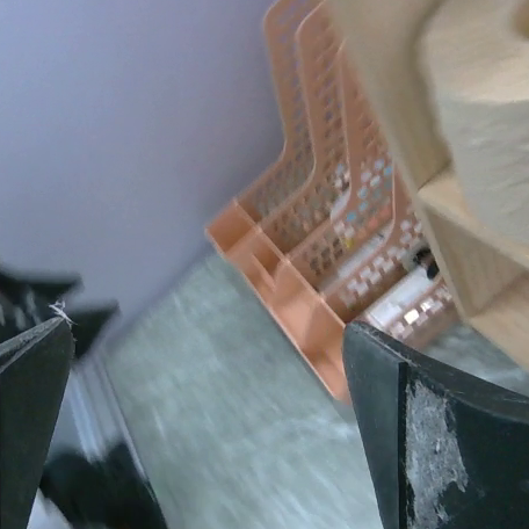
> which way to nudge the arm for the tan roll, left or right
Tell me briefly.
Right, that's it.
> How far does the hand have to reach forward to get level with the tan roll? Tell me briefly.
11 centimetres forward.
